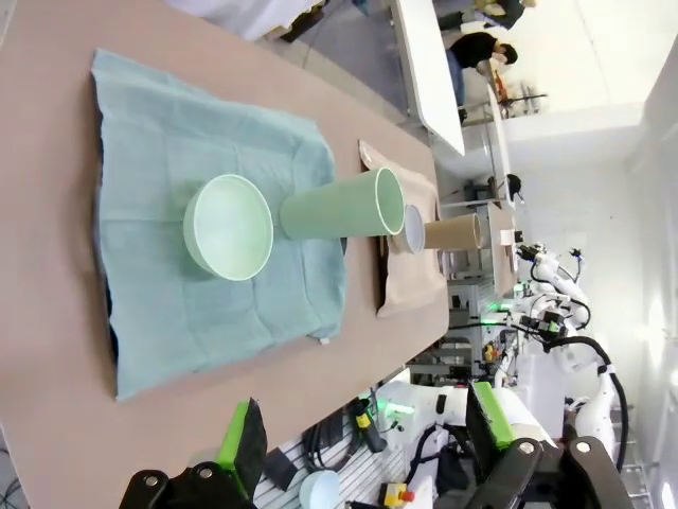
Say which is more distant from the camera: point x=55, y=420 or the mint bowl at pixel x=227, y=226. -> The mint bowl at pixel x=227, y=226.
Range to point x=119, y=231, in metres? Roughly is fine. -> 0.36m.
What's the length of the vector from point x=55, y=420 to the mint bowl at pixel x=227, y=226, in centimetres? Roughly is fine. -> 30cm.
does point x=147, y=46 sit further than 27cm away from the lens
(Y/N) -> Y.
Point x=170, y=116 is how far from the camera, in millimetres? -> 420mm.
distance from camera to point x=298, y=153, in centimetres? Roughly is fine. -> 63cm.
